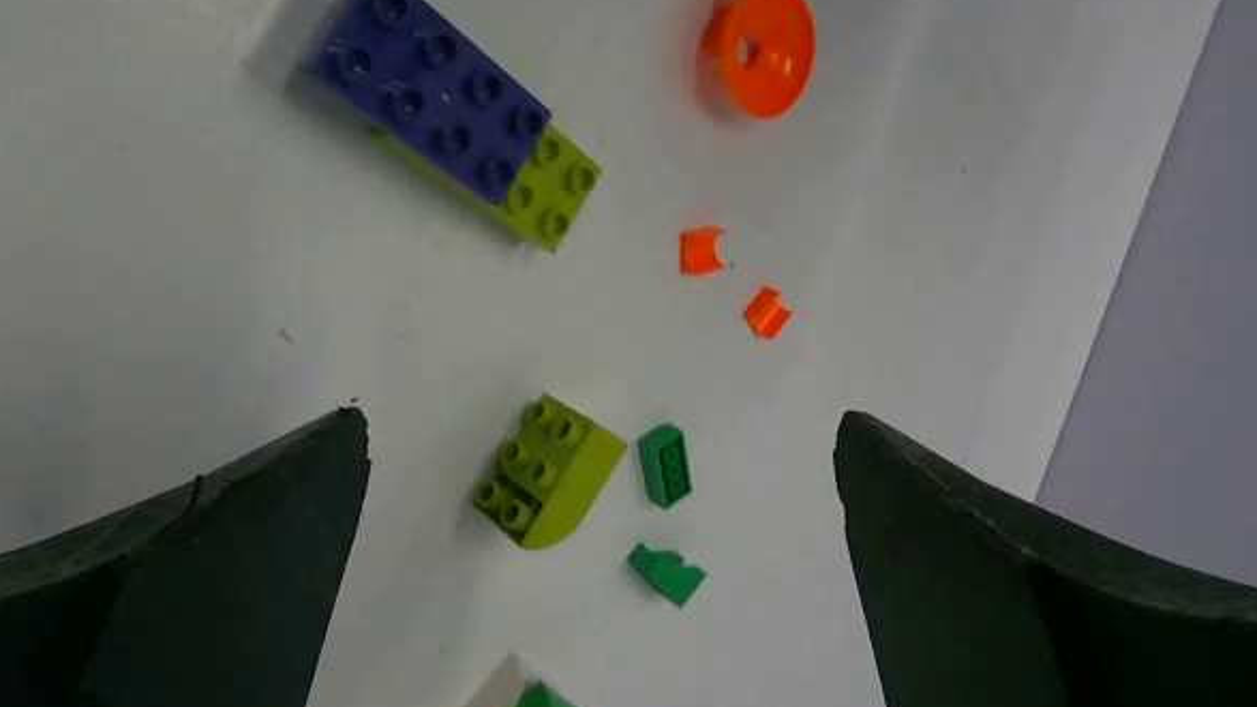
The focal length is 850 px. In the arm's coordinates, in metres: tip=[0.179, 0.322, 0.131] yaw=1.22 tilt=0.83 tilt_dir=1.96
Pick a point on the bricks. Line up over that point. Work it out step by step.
Bricks: pixel (450, 103)
Where the gripper would land: (347, 273)
Gap right in the picture ≈ 0.021 m
Gap up in the picture ≈ 0.047 m
Picture right, in the arm's axes = (cos(yaw), sin(yaw)) = (cos(1.22), sin(1.22)) = (0.344, 0.939)
Picture up, in the arm's axes = (-sin(yaw), cos(yaw)) = (-0.939, 0.344)
Move = gap right × picture right + gap up × picture up = 0.021 × (0.344, 0.939) + 0.047 × (-0.939, 0.344) = (-0.037, 0.036) m
Goal = tip + move = (0.179, 0.322) + (-0.037, 0.036) = (0.142, 0.358) m
Distance to move = √((-0.037)² + 0.036²) = 0.052 m
Already lined up (within 0.02 m)? 0.052 ≥ 0.02, so no
